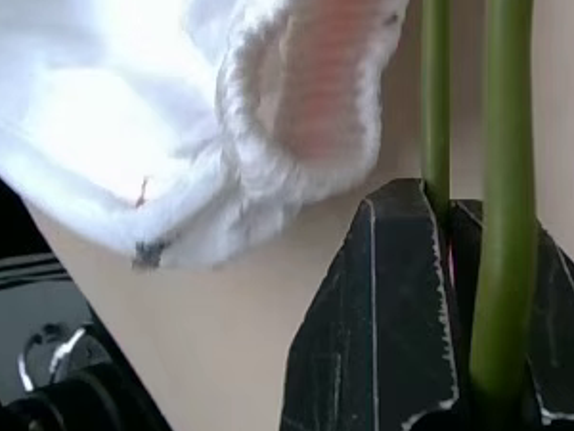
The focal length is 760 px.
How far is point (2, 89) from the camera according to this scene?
0.792 feet

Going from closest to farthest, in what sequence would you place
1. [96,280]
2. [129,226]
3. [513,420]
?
[513,420]
[129,226]
[96,280]

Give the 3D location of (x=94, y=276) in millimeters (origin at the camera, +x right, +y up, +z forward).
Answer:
(-61, -19, 256)

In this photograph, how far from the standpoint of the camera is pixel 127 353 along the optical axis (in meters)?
0.248

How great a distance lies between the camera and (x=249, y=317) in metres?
0.193

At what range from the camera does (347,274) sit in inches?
2.82

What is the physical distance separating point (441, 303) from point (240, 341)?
13.7cm

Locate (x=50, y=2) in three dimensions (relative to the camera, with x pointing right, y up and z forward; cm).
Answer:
(-7.2, 6.6, 24.1)

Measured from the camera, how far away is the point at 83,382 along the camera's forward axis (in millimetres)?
419

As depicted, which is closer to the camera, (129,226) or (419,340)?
(419,340)

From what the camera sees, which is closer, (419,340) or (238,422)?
(419,340)

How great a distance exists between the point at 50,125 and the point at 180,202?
81 millimetres

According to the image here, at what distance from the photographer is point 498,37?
59mm

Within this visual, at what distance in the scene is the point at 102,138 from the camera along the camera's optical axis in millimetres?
200

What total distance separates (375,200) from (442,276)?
0.017 m

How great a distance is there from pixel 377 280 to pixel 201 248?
0.095 m

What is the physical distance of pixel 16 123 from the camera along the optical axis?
0.756 ft

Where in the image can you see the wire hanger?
[523,33]
